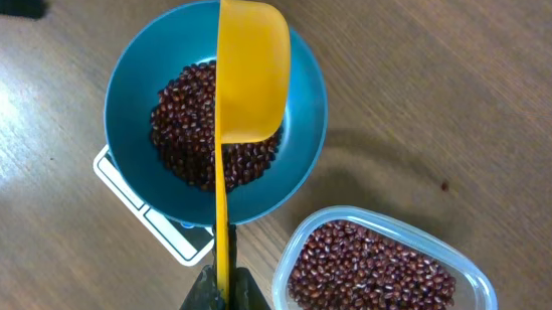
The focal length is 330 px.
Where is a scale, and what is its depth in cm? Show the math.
Pixel: (187, 240)
Endpoints: (94, 164), (205, 253)
Span in the image = √((205 - 94)² + (253 - 164)²) = 142 px
Actual span ≈ 15.0 cm
Distance from the camera = focal length × actual span / span in the image = 330 × 15.0 / 142 = 34.9 cm
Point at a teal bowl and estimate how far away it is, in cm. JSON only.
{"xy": [176, 42], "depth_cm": 27.4}
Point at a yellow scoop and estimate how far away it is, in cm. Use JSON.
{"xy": [254, 49], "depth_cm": 12.5}
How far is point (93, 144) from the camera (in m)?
0.361
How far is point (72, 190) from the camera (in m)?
0.365
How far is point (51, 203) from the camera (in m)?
0.368
